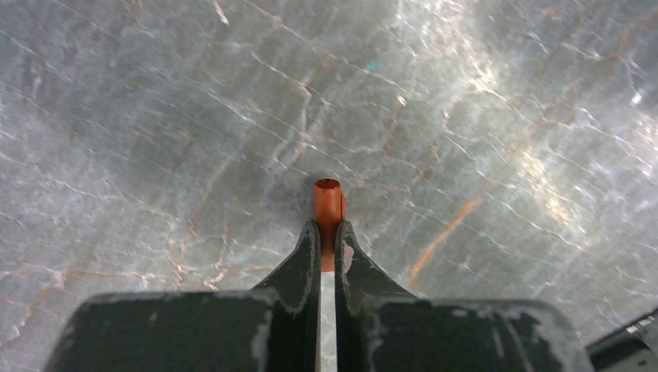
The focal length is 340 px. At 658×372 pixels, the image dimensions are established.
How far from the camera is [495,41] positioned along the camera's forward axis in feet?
0.42

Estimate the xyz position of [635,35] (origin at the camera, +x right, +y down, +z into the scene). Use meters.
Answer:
(0.120, -0.061, 0.132)

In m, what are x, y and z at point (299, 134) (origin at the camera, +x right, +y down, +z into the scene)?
(-0.014, -0.021, 0.134)

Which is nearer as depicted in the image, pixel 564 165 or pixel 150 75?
pixel 150 75

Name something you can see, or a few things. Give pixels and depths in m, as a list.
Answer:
- orange marker cap (328, 203): 0.134 m

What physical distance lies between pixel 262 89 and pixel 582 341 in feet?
0.87

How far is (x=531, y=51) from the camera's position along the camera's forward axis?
0.13 m

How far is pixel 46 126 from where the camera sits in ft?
0.40

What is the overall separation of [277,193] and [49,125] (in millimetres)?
87

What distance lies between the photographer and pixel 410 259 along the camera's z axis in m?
0.17

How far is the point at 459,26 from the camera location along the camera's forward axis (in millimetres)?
123

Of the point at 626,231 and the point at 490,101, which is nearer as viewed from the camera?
the point at 490,101

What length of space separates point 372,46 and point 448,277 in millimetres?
127

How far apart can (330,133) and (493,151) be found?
0.07m

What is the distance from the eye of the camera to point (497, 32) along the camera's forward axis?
0.12 meters

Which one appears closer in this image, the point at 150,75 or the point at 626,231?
the point at 150,75

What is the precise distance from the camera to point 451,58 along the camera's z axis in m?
0.13

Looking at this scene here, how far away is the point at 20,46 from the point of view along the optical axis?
4.29 inches
